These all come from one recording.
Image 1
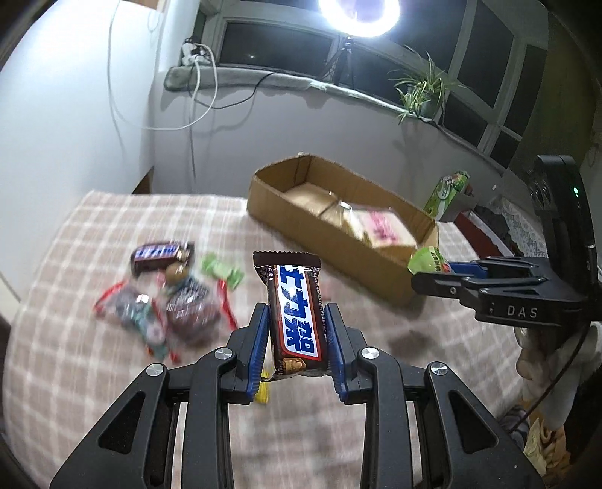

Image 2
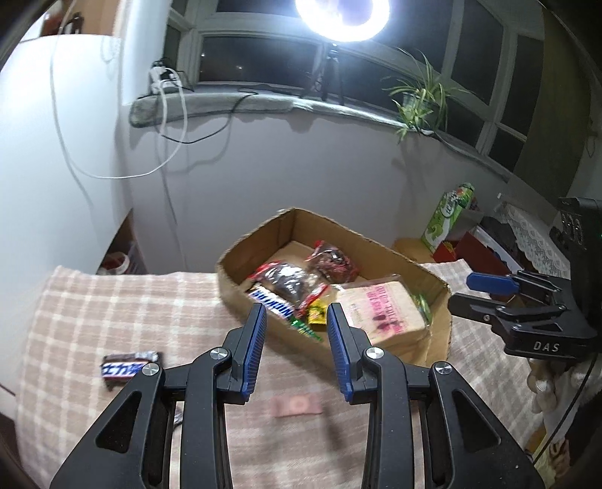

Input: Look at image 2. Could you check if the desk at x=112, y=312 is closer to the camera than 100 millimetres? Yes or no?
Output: no
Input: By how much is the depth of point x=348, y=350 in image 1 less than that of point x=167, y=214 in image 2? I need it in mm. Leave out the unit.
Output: 541
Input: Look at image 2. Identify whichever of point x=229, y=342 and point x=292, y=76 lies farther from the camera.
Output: point x=292, y=76
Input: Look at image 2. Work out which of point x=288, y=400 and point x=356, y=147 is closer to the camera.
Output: point x=288, y=400
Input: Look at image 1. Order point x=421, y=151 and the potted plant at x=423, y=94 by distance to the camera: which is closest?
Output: potted plant at x=423, y=94
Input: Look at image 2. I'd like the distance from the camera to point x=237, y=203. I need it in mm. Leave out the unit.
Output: 651
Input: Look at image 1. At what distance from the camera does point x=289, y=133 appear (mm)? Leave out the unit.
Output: 646
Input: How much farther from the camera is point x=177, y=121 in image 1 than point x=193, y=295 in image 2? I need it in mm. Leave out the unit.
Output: 289
